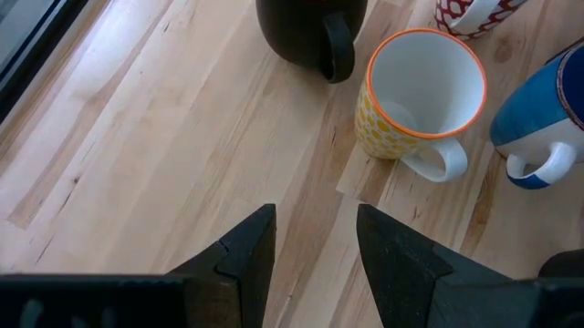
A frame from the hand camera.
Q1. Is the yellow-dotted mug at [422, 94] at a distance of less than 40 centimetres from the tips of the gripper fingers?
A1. yes

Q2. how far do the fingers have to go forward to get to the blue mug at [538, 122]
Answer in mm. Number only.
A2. 131

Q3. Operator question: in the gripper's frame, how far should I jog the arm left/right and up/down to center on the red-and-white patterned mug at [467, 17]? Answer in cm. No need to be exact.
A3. right by 14, then up by 9

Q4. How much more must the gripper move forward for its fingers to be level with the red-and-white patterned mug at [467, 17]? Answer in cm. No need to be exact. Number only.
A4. 18

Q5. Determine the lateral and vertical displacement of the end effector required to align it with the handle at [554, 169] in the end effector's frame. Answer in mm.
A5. right by 185, then down by 21

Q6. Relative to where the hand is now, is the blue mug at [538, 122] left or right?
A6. right

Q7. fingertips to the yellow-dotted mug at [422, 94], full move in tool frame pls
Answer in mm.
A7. right by 108, then up by 26, then forward by 181

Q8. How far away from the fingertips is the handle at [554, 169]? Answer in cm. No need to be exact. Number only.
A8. 22

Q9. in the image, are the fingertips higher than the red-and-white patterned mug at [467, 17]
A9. no

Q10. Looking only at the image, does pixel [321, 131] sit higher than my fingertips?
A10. yes

